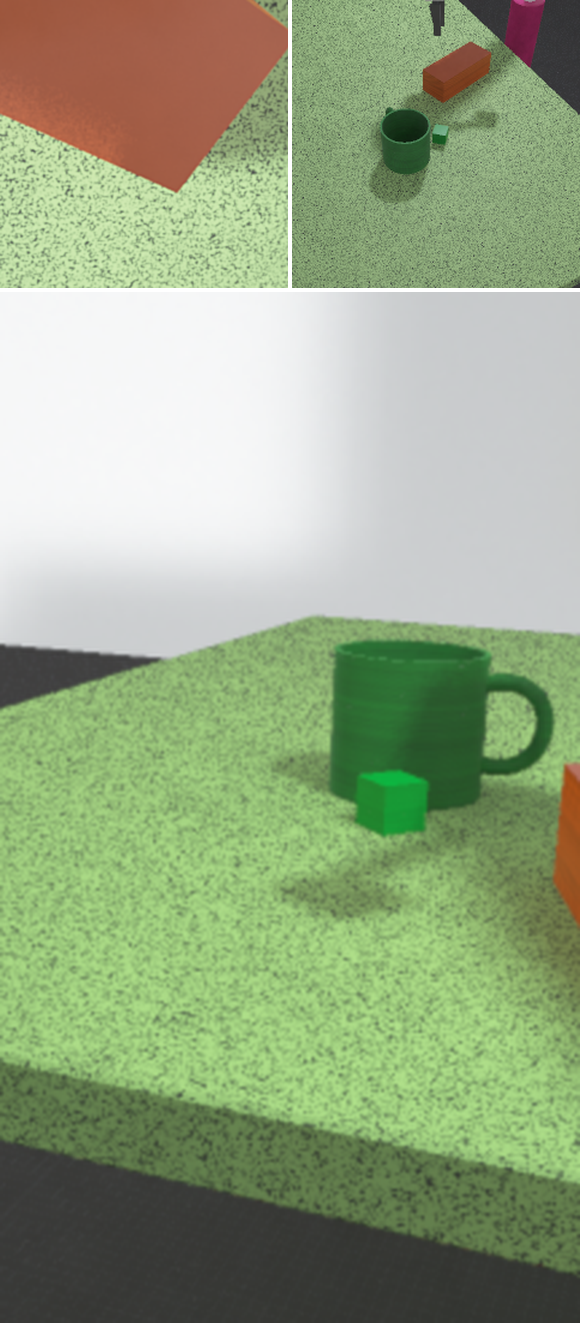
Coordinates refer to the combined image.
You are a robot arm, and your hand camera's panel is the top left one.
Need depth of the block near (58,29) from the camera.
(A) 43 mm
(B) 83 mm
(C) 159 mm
(C)

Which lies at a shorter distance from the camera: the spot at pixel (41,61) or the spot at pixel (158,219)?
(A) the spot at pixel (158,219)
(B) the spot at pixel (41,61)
(B)

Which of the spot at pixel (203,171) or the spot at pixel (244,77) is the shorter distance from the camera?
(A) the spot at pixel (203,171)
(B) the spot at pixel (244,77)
(B)

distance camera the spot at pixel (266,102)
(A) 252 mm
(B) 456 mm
(A)

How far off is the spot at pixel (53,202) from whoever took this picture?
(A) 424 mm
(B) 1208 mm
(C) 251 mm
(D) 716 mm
(C)

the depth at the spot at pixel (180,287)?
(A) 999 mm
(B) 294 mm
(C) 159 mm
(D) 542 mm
(B)

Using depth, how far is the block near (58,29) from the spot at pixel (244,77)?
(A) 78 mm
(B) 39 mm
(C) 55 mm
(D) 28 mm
(C)

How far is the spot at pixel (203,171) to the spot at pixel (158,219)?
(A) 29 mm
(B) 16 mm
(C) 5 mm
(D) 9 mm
(A)

